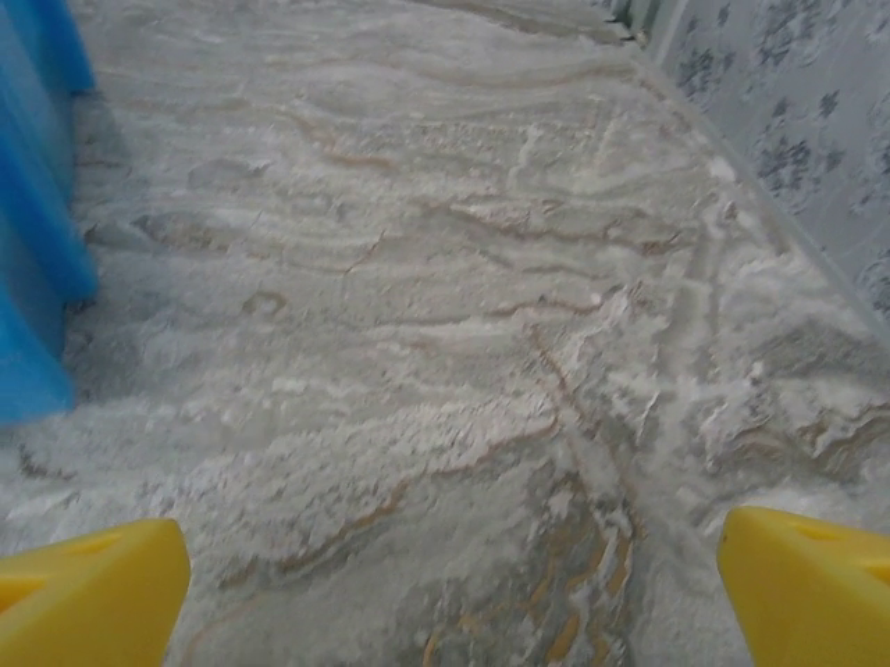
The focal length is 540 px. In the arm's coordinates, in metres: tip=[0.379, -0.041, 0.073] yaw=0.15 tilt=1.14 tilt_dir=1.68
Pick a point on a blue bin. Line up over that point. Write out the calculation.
Blue bin: pixel (47, 271)
Going straight down, the gripper lands at: (431, 617)
Gap right in the picture ≈ -0.124 m
Gap up in the picture ≈ 0.093 m
Picture right, in the arm's axes = (cos(yaw), sin(yaw)) = (cos(0.15), sin(0.15)) = (0.989, 0.149)
Picture up, in the arm's axes = (-sin(yaw), cos(yaw)) = (-0.149, 0.989)
Move = gap right · picture right + gap up · picture up = -0.124 · (0.989, 0.149) + 0.093 · (-0.149, 0.989) = (-0.136, 0.074) m
Goal = tip + move = (0.379, -0.041) + (-0.136, 0.074) = (0.243, 0.033) m
Length of the move = √((-0.136)² + 0.074²) = 0.155 m
Lined up before the move (within 0.02 m)? 0.155 ≥ 0.02, so no
